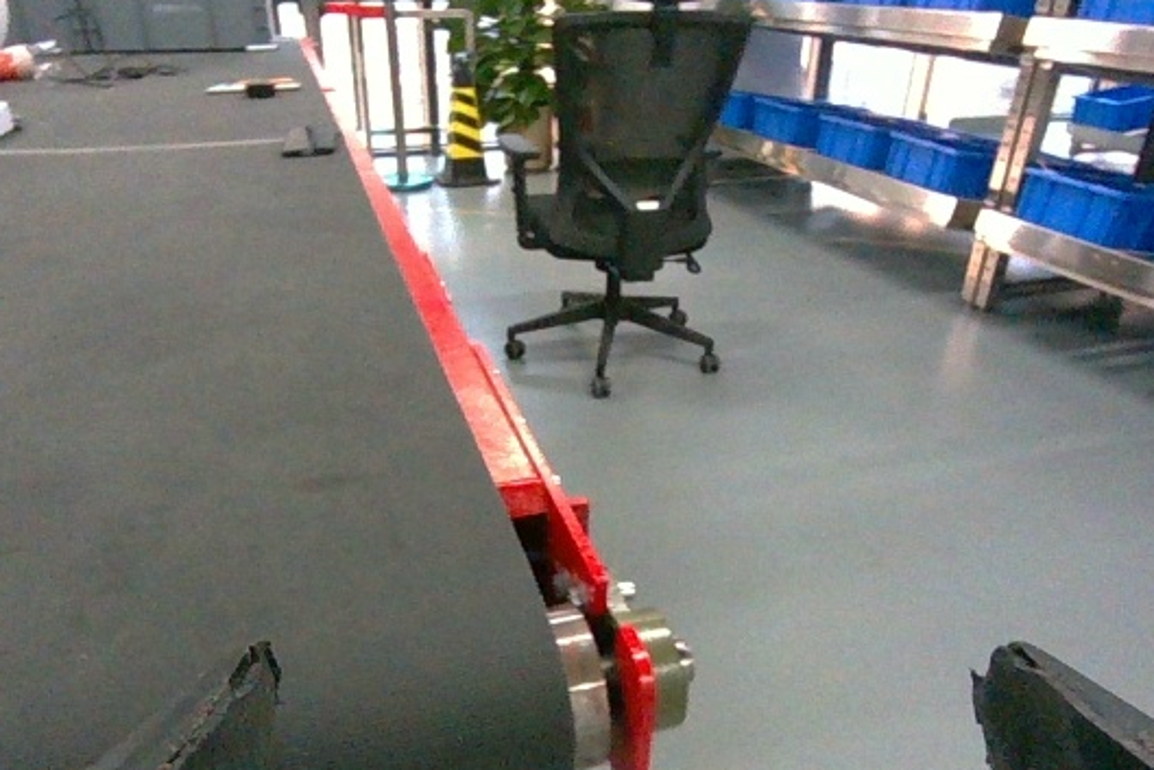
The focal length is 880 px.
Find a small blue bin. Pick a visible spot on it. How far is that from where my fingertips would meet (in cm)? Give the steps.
Where the fingertips would meet: at (620, 670), depth ≈ 10.1 cm
Small blue bin: at (1048, 203), depth ≈ 258.1 cm
Ahead = object depth - fingertip depth = 258.1 - 10.1 = 248.0 cm
Right of the fingertips ≈ 148.9 cm
Down from the fingertips ≈ -81.8 cm
Straight-line distance = √(ahead² + right² + down²) = √(248.0² + 148.9² + (-81.8)²) = 300.6 cm
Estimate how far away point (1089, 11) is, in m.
2.378
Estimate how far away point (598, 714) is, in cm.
43.1
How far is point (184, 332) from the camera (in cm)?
77.0
